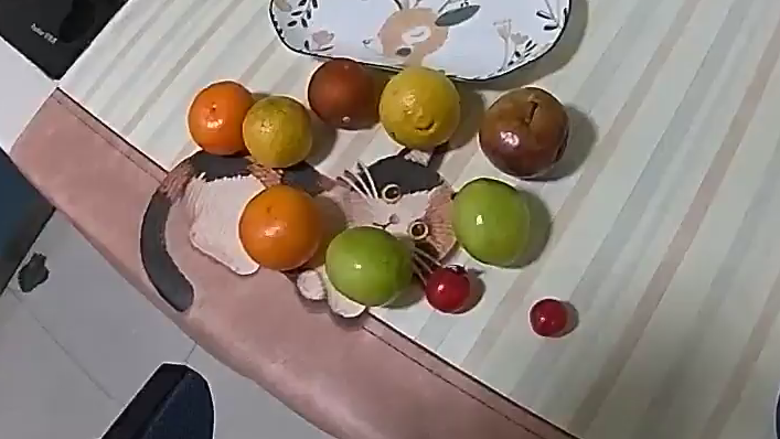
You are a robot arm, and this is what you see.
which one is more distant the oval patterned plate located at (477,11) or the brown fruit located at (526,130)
the oval patterned plate
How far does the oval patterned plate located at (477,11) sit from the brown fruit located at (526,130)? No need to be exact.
approximately 17cm
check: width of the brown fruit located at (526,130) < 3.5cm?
no
